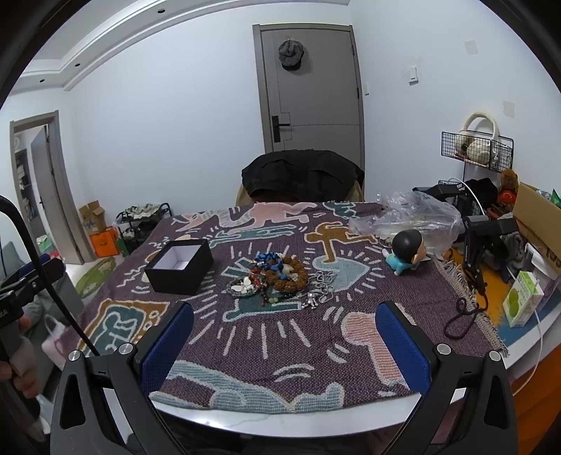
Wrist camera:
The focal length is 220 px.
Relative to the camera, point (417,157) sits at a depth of three feet.
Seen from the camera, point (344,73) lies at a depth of five feet.
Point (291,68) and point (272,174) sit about four feet from each other.
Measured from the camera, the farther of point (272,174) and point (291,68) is point (291,68).
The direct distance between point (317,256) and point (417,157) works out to three feet.
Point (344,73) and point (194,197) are six feet apart.
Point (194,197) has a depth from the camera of six feet.
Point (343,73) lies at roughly five feet from the camera.
